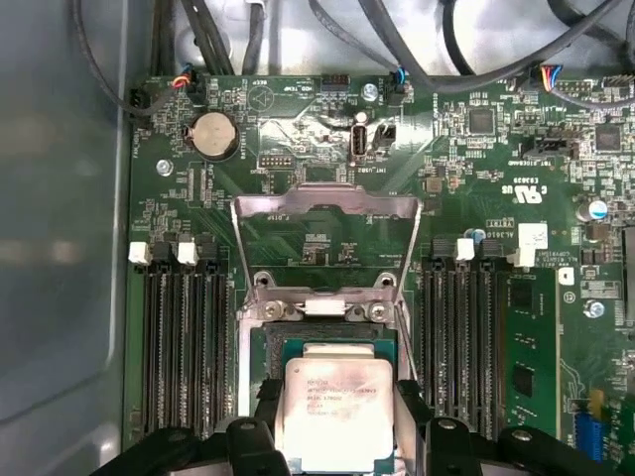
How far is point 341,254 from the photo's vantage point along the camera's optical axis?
0.178m

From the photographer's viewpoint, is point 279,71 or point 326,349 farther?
point 279,71

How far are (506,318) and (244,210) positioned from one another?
4.83 inches

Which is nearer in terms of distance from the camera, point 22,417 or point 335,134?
point 22,417

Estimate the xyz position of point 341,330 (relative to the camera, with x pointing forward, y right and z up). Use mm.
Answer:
(166, 11, -37)

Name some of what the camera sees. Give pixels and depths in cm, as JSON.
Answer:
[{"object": "cpu cover", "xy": [322, 203], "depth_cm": 17.9}]

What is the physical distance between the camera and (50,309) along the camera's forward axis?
0.133m

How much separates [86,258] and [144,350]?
49mm

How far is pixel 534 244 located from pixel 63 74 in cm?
20.2

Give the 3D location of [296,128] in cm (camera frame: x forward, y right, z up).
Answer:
(18.2, -0.9, 5.3)

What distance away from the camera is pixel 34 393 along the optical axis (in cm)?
12.6

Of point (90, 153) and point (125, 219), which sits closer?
point (90, 153)

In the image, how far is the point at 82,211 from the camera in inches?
5.96

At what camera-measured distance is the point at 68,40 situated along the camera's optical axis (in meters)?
0.141

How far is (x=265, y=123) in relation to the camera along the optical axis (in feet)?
0.598

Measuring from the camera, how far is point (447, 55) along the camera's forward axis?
0.642ft

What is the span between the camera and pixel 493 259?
170mm

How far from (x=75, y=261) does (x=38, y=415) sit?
2.09 inches
